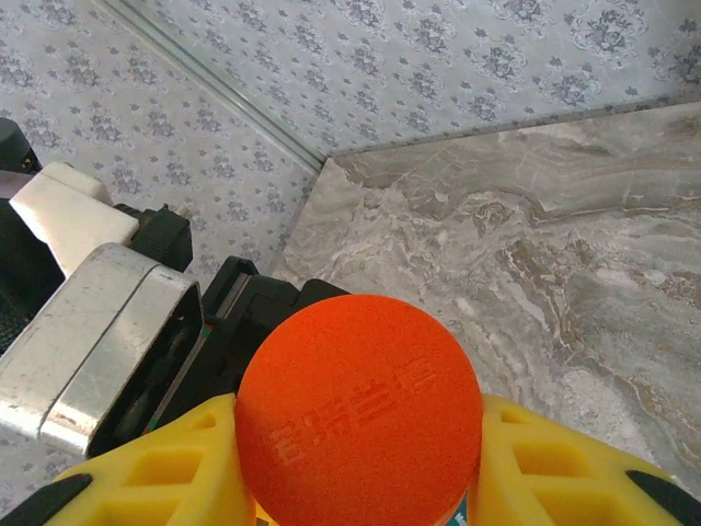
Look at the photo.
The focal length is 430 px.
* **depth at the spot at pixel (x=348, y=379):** 79 mm
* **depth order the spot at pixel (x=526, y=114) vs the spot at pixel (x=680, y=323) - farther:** the spot at pixel (x=526, y=114)
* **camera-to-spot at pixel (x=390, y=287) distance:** 596 mm
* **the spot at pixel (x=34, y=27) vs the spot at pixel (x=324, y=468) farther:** the spot at pixel (x=34, y=27)
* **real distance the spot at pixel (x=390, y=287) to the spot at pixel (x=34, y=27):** 636 mm
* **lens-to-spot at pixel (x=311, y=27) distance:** 571 mm
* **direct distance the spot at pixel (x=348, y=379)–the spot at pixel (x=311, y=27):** 599 mm
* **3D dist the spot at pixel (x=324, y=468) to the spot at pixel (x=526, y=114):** 580 mm
